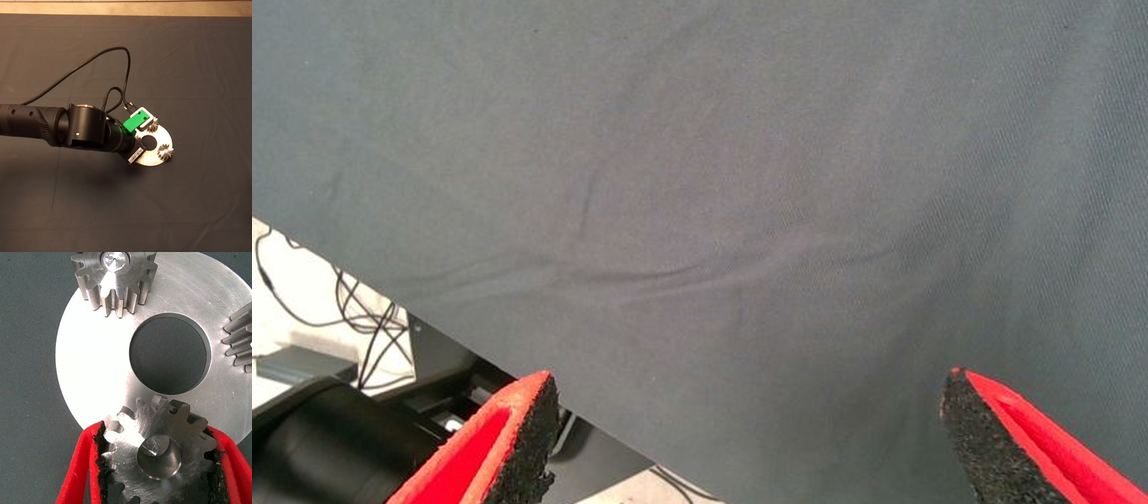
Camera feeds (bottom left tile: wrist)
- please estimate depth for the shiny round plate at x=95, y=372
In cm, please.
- Approx. 12.7 cm.
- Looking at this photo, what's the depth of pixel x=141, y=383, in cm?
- Approx. 12.8 cm.
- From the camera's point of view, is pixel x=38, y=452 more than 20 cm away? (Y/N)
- N.
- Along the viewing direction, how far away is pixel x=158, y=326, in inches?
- Approx. 5.4 in.
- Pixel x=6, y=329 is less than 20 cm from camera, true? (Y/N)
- Y.
